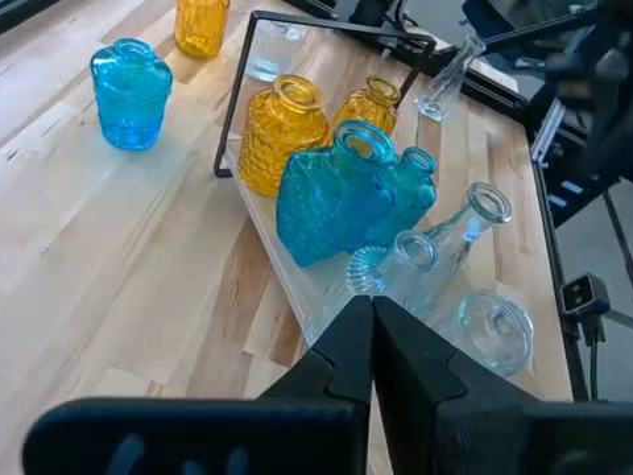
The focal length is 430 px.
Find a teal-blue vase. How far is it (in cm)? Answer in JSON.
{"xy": [132, 74], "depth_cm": 37.7}
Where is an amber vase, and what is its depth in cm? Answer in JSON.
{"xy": [285, 129], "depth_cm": 35.5}
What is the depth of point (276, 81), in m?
0.35
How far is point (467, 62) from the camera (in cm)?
65.1
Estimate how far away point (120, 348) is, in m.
0.33
